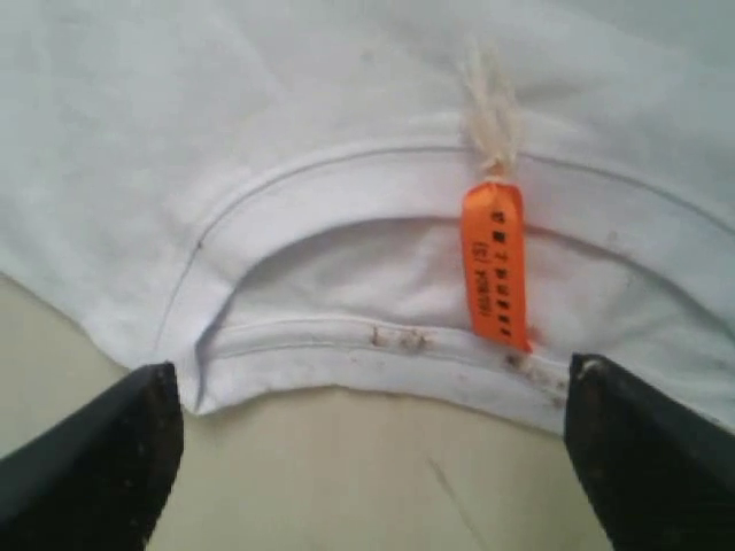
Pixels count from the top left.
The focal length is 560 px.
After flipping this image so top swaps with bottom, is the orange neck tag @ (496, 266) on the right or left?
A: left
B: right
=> B
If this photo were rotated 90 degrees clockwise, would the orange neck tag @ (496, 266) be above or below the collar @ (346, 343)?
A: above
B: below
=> B
